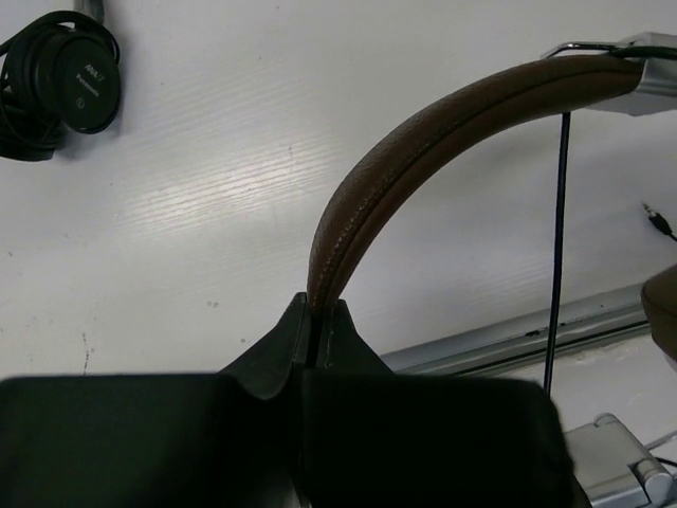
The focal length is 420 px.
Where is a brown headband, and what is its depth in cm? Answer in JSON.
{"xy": [548, 87], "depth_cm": 10.4}
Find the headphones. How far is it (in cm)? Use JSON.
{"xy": [59, 76], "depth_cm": 26.4}
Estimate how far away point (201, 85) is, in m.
0.319
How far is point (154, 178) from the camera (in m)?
0.332
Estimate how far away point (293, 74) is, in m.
0.318
